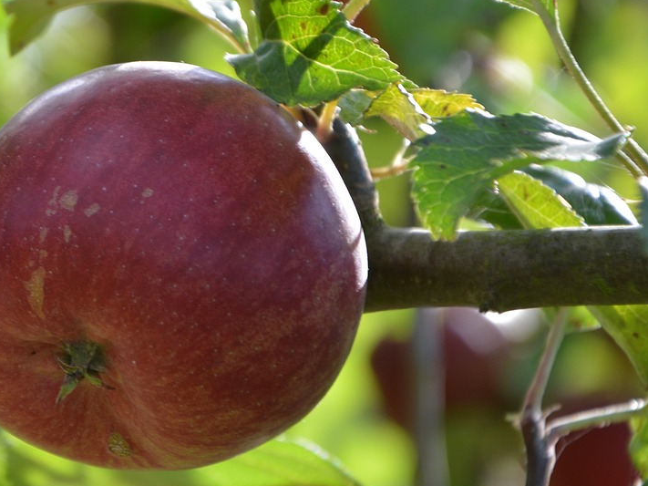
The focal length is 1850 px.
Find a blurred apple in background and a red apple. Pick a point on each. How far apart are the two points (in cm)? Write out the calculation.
Blurred apple in background: pixel (459, 367), depth ≈ 70.7 cm
Red apple: pixel (149, 270), depth ≈ 32.1 cm
Gap in the image plane ≈ 13.7 cm
Depth gap = 70.7 − 32.1 = 38.6 cm
Total distance = √(gap in the image plane² + depth gap²) = √(13.7² + 38.6²) = 41.0 cm
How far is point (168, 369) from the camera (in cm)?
32.6
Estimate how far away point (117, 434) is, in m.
0.347
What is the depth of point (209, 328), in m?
0.322
